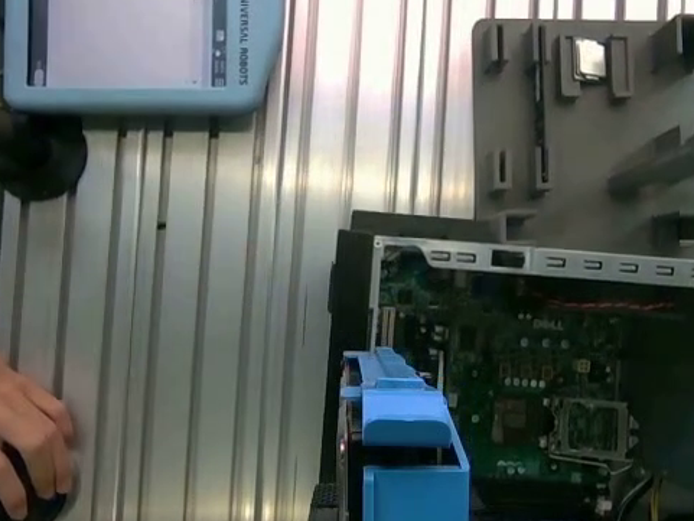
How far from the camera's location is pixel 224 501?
48.8 centimetres

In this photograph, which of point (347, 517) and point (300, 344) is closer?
point (347, 517)

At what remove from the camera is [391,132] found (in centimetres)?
51.7

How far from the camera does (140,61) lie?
1.585 feet

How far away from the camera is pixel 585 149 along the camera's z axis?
0.511 meters

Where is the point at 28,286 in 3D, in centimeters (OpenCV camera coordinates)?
(-27.8, 2.3, 49.8)

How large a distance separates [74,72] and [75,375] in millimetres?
256

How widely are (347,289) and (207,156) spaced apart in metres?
0.246

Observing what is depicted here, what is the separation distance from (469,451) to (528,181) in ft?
0.783

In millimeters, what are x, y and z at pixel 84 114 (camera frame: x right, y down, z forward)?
(-231, -128, 511)

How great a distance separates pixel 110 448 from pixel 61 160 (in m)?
0.252

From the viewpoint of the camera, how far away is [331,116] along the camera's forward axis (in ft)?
1.695

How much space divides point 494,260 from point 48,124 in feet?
1.303

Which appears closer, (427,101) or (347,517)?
(347,517)

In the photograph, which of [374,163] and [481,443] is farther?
[374,163]

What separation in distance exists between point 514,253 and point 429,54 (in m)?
0.263

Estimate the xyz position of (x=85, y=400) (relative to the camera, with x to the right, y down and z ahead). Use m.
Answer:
(-0.227, 0.122, 0.492)

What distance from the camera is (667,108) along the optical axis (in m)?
0.516

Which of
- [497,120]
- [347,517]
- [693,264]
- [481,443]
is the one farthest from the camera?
[497,120]

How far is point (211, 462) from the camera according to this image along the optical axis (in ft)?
1.608

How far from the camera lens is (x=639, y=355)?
46.7 centimetres

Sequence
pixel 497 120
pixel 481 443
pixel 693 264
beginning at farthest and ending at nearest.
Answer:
pixel 497 120 > pixel 481 443 > pixel 693 264

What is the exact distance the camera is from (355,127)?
0.517 metres
